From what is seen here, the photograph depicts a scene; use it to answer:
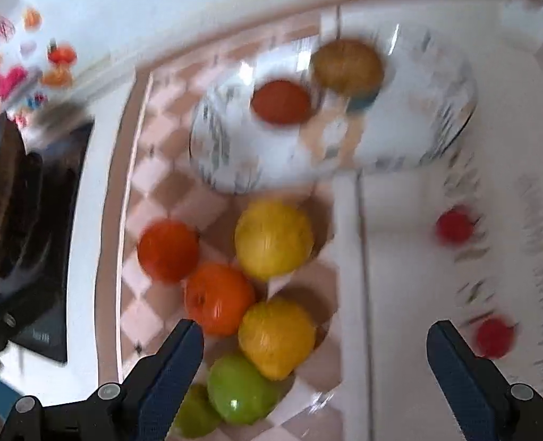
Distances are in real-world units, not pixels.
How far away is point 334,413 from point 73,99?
654 mm

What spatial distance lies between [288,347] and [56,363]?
42.0cm

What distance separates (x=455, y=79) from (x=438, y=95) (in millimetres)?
23

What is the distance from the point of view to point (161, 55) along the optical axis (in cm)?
45.5

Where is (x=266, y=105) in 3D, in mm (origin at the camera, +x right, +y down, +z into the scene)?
(-6, -98, 269)

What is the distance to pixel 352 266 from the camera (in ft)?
0.846

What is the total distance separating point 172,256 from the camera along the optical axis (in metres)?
0.286

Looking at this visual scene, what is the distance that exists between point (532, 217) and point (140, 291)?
394mm

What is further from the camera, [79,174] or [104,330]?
[79,174]

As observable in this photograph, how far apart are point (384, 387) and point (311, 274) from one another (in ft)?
0.363

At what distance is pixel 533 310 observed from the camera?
0.186m

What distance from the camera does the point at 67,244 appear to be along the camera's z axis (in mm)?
433

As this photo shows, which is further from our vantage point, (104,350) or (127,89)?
(127,89)

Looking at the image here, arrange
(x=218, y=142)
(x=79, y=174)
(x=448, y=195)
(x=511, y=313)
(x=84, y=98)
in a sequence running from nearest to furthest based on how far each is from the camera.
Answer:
(x=511, y=313) < (x=448, y=195) < (x=218, y=142) < (x=79, y=174) < (x=84, y=98)

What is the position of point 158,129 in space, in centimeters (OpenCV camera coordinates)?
(-15.1, -11.9, 40.4)

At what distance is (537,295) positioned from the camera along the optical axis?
0.187 metres

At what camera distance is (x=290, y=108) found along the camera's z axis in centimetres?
25.8

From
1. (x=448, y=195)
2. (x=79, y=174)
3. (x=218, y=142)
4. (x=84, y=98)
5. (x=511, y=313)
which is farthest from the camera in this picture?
(x=84, y=98)

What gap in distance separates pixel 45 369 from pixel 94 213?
283 millimetres

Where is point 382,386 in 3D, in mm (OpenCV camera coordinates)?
(83, 130, 222)

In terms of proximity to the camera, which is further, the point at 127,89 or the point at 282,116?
the point at 127,89

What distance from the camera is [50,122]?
576 millimetres

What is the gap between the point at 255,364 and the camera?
0.756ft
